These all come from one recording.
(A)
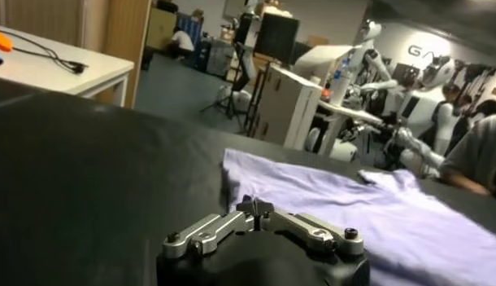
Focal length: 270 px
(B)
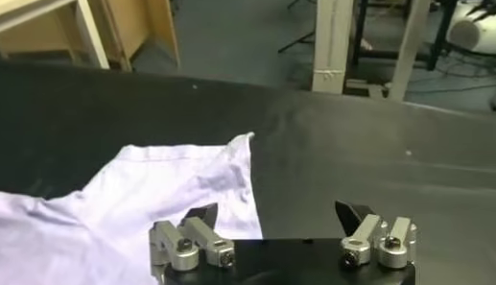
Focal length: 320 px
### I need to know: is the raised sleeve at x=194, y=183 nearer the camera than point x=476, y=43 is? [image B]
yes

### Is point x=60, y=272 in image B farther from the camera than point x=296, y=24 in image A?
no

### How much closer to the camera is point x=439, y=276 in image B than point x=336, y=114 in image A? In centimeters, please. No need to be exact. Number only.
131

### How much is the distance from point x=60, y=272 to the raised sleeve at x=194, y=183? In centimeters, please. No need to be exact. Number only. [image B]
13

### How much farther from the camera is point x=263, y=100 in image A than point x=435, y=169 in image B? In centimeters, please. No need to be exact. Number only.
159

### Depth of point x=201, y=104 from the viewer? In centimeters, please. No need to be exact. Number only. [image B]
42

